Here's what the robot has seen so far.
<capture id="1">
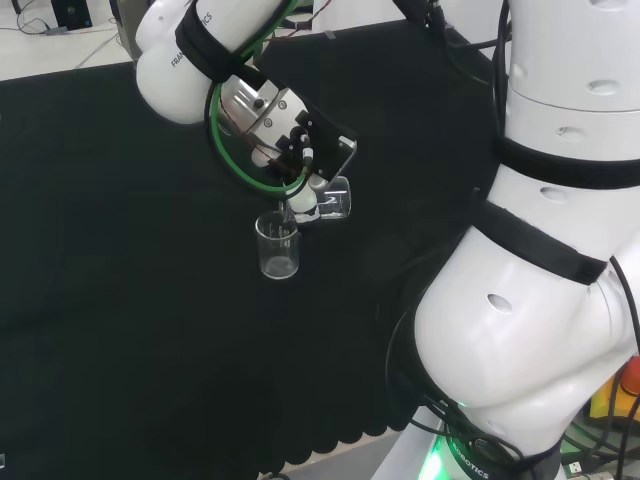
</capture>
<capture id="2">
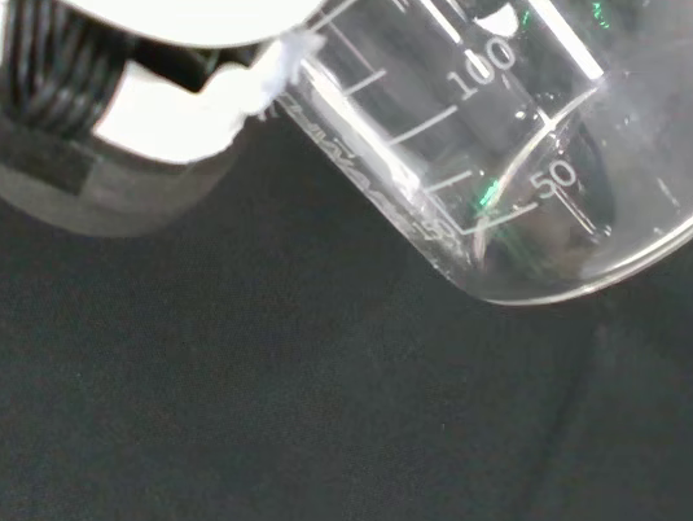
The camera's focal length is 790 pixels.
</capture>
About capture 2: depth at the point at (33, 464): 8.6 in
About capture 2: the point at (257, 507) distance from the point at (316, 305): 2.6 in
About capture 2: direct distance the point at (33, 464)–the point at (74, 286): 2.0 in
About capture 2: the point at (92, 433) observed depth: 8.9 in
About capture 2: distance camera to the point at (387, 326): 10.7 in
